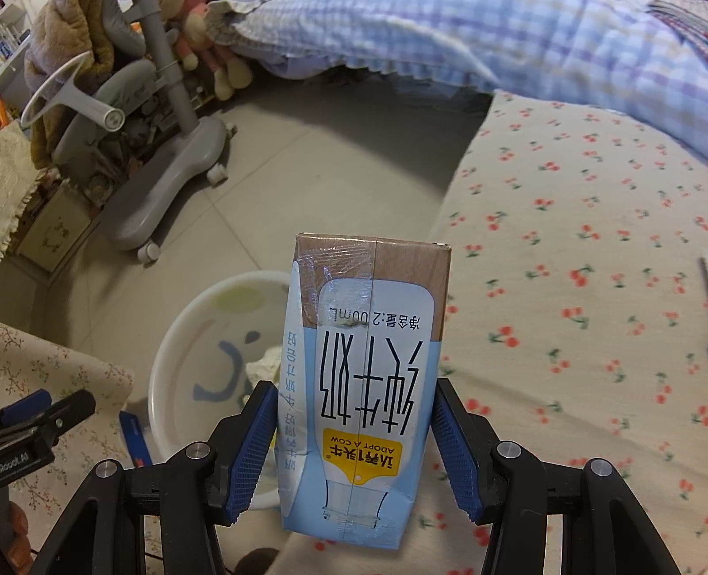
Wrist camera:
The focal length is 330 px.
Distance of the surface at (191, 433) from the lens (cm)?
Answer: Its depth is about 25.0 cm.
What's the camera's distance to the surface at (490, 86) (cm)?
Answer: Close to 39.7 cm.
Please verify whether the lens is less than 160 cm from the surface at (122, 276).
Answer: Yes
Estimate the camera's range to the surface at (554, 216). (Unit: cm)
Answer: 19.6 cm or so.
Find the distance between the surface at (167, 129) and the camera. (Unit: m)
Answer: Looks like 1.132 m.
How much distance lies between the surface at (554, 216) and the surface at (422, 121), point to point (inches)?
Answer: Close to 28.1 in.
